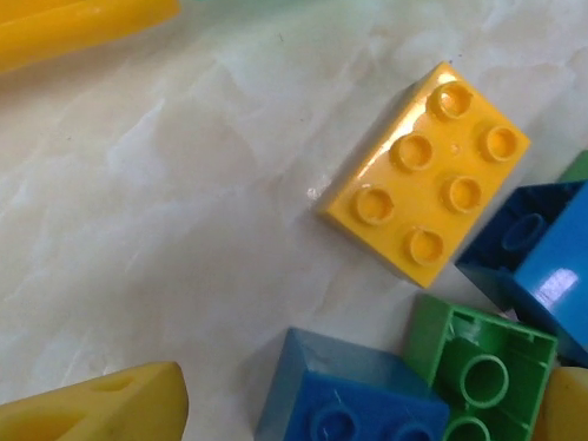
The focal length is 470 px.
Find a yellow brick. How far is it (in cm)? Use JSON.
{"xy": [428, 175], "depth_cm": 11.3}
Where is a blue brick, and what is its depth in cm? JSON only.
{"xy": [348, 429], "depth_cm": 9.0}
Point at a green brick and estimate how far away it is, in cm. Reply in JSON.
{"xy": [482, 386], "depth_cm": 11.9}
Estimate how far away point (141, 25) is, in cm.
9.1
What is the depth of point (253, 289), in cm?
12.3
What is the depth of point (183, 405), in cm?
9.2
